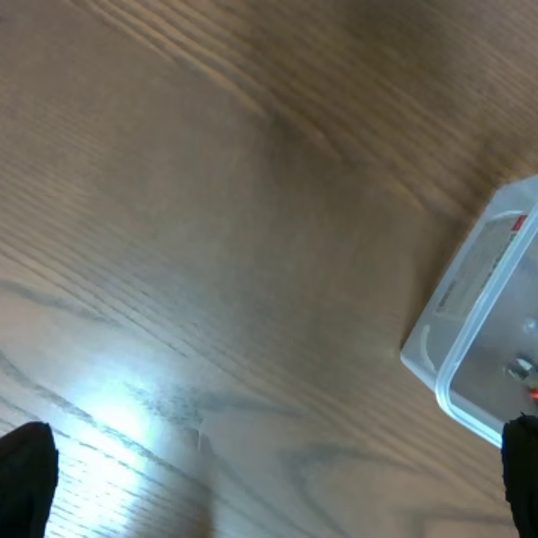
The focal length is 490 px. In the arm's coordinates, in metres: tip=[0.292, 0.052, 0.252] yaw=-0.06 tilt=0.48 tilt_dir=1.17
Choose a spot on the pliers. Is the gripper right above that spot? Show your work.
Pliers: at (537, 378)
Spot straight below the gripper: (232, 311)
Error right in the image ≈ 0.245 m
Error up in the image ≈ -0.055 m
Image right, in the arm's axes = (cos(yaw), sin(yaw)) = (cos(-0.06), sin(-0.06)) = (0.998, -0.060)
Image up, in the arm's axes = (-sin(yaw), cos(yaw)) = (0.060, 0.998)
Move = error right · image right + error up · image up = 0.245 · (0.998, -0.060) + (-0.055) · (0.060, 0.998) = (0.241, -0.070) m
Target = tip + move = (0.292, 0.052) + (0.241, -0.070) = (0.533, -0.018) m
Distance to move = √(0.241² + (-0.070)²) = 0.251 m
Lined up (within 0.02 m)? 0.251 ≥ 0.02, so no
